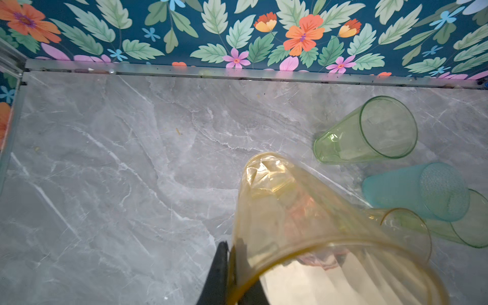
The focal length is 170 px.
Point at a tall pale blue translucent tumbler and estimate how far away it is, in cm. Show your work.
Pixel: (427, 188)
Edges: (413, 211), (419, 165)
Apparent size = √((419 - 413)² + (211 - 165)²) = 46 px
Real size ≈ 6.5 cm
Depth = focal length · real size / apparent size = 170 · 6.5 / 46 = 24.0 cm
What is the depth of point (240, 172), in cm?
34.4
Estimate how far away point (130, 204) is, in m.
0.319
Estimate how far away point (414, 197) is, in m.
0.247
